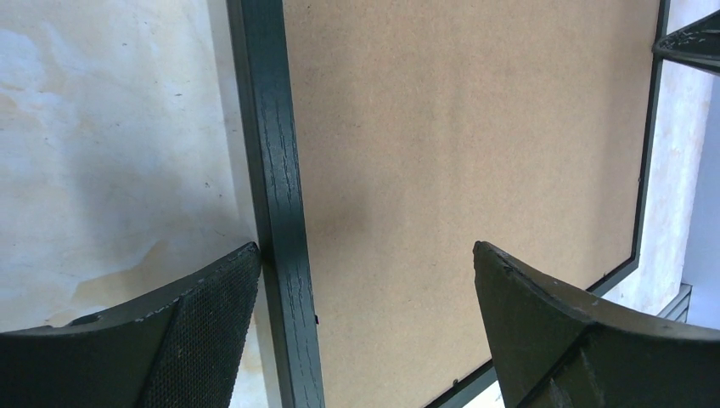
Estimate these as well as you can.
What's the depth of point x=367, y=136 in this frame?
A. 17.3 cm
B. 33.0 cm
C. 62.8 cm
A. 17.3 cm
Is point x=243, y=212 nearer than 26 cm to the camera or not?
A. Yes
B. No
A. Yes
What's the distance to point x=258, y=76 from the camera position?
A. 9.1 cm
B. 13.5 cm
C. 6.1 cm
B. 13.5 cm
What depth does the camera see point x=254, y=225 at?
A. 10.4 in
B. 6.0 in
B. 6.0 in
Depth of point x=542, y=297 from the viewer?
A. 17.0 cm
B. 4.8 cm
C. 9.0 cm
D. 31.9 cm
C. 9.0 cm
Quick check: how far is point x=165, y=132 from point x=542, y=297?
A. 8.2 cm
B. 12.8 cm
B. 12.8 cm
